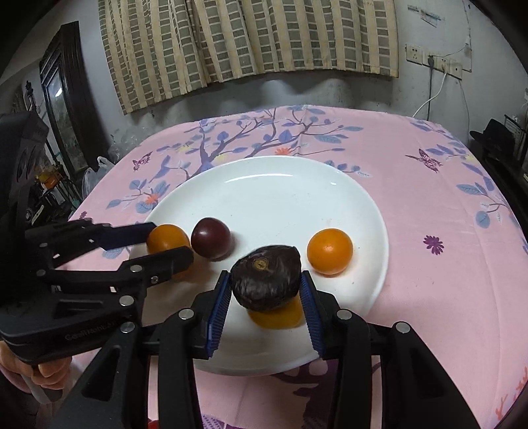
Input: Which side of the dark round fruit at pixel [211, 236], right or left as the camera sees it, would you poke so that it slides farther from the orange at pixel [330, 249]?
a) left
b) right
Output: b)
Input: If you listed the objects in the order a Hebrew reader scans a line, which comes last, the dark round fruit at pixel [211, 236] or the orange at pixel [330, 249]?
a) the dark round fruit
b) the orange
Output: a)
